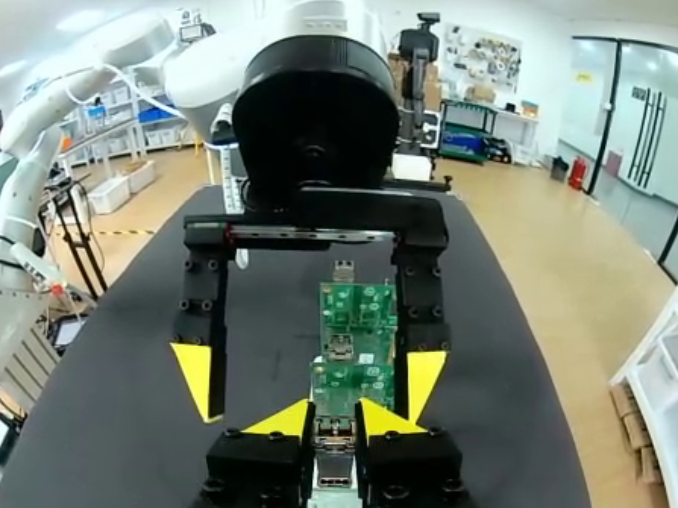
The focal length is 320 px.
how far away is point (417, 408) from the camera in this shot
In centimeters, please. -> 12.5cm.
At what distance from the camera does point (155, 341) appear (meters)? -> 0.368m.
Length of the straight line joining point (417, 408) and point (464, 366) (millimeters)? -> 257mm.
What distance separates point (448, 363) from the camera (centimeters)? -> 35.0cm.
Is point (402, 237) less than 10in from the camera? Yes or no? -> Yes.
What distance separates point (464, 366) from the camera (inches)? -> 13.6in.
